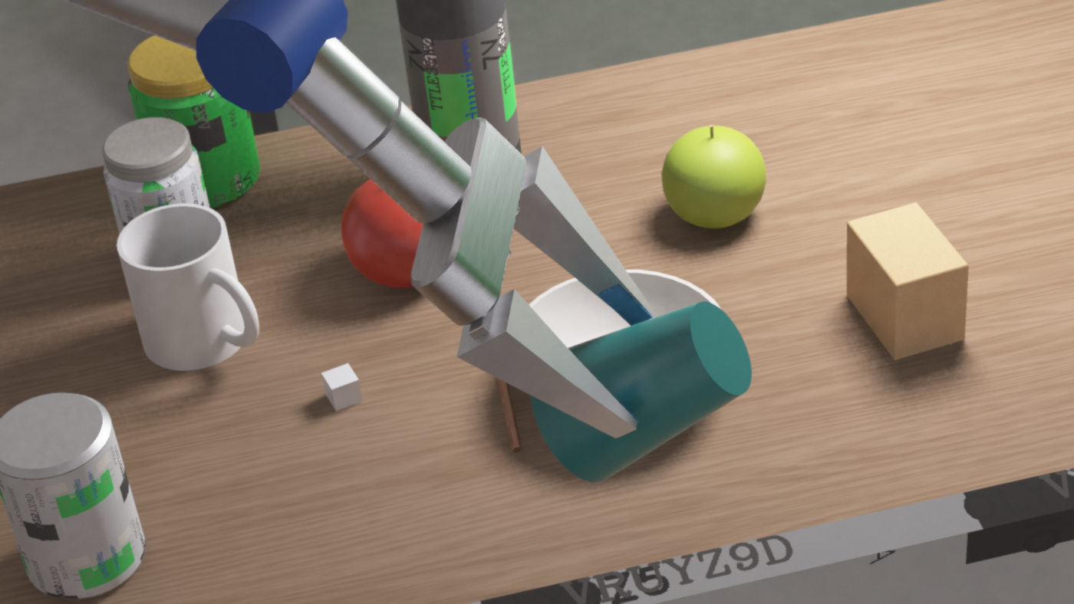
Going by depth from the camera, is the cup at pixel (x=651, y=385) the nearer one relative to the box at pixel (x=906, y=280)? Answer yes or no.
Yes.

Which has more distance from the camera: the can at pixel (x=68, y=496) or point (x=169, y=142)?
point (x=169, y=142)

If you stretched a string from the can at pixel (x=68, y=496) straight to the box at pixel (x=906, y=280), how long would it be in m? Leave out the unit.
0.54

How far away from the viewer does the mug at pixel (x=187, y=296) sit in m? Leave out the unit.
1.43

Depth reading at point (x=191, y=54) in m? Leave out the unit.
1.56

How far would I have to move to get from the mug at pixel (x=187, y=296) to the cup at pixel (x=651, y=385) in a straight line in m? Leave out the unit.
0.39

